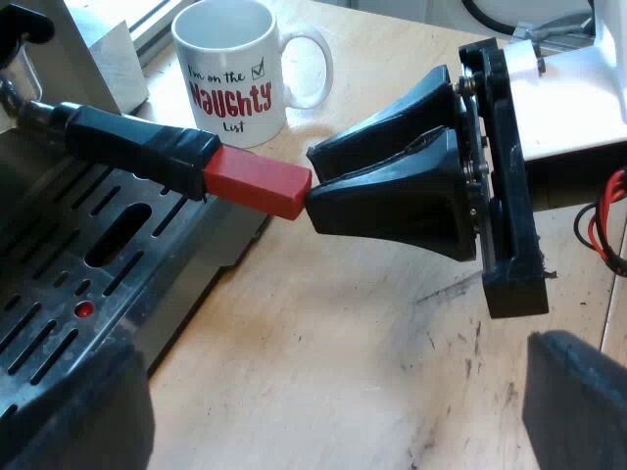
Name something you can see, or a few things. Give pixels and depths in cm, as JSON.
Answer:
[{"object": "white ceramic mug", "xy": [230, 72], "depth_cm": 45.2}, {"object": "pale wooden worktop", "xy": [343, 343], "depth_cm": 38.5}]

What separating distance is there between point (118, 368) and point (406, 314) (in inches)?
12.19

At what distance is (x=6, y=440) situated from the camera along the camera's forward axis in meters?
0.081

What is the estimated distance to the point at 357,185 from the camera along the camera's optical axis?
0.247 metres

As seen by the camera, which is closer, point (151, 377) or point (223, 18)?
point (151, 377)

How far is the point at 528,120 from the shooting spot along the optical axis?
8.44 inches

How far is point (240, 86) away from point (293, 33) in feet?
0.200

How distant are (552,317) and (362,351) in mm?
127

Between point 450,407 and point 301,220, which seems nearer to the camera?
point 450,407

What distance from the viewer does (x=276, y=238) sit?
445mm

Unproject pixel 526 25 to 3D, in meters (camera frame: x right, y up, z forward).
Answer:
(0.198, 0.217, 0.580)

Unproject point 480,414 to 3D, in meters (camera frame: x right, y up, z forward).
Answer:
(0.093, -0.097, 0.351)

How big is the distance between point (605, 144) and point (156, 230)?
26.5cm

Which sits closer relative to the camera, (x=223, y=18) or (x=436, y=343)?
(x=436, y=343)

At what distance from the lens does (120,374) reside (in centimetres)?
10.2

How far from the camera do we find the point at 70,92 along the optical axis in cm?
41.0

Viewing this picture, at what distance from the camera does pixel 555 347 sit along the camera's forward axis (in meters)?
0.107

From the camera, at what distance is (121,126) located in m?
0.278
